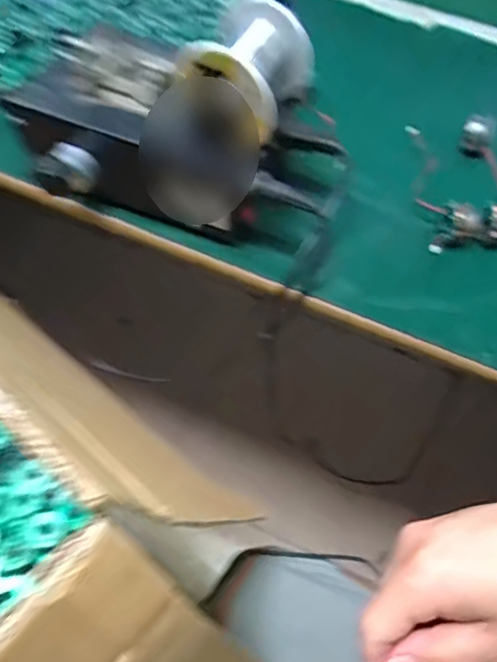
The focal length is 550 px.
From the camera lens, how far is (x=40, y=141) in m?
0.450

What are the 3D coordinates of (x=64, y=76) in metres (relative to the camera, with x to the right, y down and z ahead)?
(-0.130, -0.182, 0.423)

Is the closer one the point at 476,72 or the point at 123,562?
the point at 123,562

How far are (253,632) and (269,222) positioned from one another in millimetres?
387

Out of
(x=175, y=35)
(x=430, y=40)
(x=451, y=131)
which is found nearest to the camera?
(x=175, y=35)

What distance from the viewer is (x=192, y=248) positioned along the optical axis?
0.444m

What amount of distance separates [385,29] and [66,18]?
1.125 ft

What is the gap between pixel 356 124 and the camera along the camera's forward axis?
0.752m

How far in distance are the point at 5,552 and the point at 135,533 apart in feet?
0.896

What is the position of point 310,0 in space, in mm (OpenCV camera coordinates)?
(76, -380, 656)

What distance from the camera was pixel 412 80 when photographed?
2.193 feet

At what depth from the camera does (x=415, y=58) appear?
2.116 ft

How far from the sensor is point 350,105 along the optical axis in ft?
2.410

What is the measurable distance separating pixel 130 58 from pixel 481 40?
1.291ft

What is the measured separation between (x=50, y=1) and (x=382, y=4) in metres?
0.352

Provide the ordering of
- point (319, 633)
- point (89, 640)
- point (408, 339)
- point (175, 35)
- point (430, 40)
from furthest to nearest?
1. point (430, 40)
2. point (175, 35)
3. point (319, 633)
4. point (408, 339)
5. point (89, 640)

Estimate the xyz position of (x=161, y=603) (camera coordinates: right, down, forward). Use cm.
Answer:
(-4.9, 15.8, 31.1)

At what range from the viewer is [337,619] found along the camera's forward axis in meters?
0.494

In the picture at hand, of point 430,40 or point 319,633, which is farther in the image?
point 430,40

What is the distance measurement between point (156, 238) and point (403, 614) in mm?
325

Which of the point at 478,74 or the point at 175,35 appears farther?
the point at 478,74

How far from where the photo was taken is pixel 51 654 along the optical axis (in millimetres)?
273

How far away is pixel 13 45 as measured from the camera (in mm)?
549
